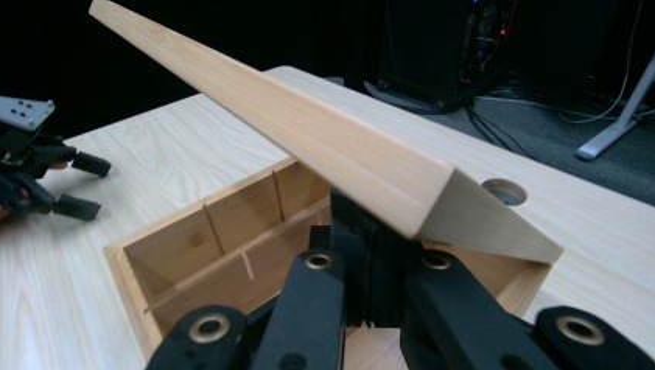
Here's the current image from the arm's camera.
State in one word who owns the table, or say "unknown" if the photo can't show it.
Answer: Unknown
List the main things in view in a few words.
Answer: wooden box with lid, table, robot grippers, cables, metal leg
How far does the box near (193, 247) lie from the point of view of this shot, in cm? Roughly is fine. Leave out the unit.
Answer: 30
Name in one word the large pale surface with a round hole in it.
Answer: table
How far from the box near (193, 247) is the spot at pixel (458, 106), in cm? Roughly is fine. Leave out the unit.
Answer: 180
